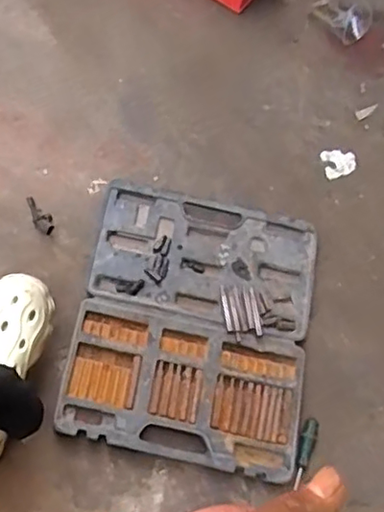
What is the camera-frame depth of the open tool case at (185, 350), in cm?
89.0
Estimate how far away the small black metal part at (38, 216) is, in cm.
94.0
